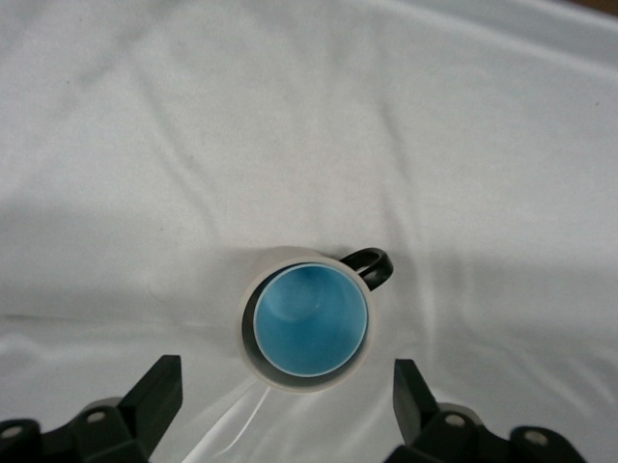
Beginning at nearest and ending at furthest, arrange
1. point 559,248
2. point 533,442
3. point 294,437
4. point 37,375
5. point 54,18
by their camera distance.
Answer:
point 533,442 < point 54,18 < point 37,375 < point 294,437 < point 559,248

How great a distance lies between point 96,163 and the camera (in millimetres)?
291

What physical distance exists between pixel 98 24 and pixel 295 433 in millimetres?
378

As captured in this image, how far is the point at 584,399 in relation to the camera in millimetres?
393

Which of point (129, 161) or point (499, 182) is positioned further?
point (499, 182)

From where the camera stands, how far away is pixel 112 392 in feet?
1.016

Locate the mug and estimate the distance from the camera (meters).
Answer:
(296, 383), 0.246 meters

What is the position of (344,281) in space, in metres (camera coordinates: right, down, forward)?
(0.023, 0.032, 0.264)

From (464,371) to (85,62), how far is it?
427 millimetres

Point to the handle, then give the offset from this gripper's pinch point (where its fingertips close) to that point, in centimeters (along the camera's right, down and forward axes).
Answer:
[375, 265], offset (5.5, -4.1, 10.1)

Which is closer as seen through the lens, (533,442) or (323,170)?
(533,442)

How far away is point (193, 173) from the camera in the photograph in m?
0.305

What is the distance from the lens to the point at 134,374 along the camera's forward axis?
31.1 centimetres

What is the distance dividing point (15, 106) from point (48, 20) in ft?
0.224

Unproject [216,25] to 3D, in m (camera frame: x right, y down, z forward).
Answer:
(-0.076, -0.168, 0.297)

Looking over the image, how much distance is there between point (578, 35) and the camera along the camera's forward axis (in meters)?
0.354

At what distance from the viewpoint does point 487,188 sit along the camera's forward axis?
352 mm

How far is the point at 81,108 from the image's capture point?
28.6 centimetres

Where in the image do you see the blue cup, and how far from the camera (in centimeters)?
(310,318), 31.7 centimeters

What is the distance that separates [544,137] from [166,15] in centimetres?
35.3
